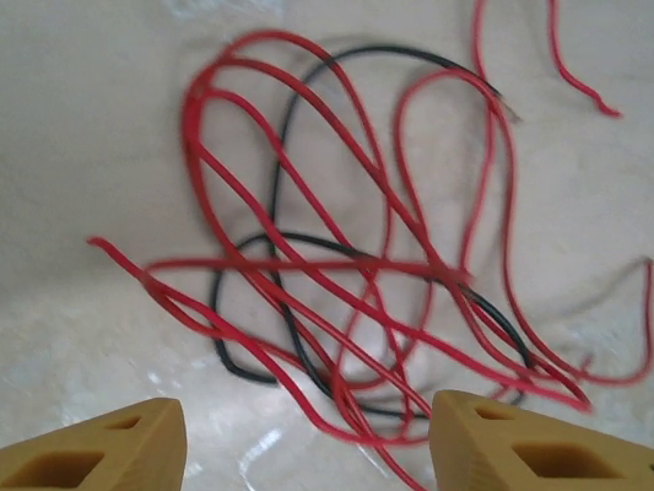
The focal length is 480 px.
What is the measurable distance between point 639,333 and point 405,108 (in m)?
0.172

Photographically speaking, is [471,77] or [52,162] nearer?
[52,162]

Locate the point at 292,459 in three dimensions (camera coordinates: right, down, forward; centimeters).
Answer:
(-1.3, 8.3, 18.5)

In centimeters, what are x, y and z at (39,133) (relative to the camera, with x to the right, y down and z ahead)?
(-9.0, -3.5, 14.4)

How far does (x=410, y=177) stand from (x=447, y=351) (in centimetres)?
7.4

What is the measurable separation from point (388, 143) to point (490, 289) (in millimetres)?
80

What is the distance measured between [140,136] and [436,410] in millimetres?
124

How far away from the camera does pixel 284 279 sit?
0.178 metres

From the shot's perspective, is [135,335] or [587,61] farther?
[587,61]

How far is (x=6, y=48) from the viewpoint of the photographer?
0.455 ft

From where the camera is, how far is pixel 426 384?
205mm

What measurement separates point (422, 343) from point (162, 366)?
4.11 inches

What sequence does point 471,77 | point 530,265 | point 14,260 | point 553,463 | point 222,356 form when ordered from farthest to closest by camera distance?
1. point 530,265
2. point 471,77
3. point 222,356
4. point 14,260
5. point 553,463

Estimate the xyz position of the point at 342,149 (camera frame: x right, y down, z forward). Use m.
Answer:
(0.006, -0.037, 0.182)

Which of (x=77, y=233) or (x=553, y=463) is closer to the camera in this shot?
(x=553, y=463)

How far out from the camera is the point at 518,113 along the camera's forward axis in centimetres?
21.2

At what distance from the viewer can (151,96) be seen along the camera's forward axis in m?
0.155

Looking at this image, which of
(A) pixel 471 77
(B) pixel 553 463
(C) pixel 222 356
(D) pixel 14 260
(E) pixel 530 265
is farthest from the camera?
(E) pixel 530 265

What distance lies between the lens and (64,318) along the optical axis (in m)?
0.151

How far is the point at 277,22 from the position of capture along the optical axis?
16.9 cm

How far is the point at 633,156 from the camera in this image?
0.239 m

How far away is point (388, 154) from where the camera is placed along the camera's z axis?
19.0 cm

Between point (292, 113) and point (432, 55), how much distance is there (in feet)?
0.207
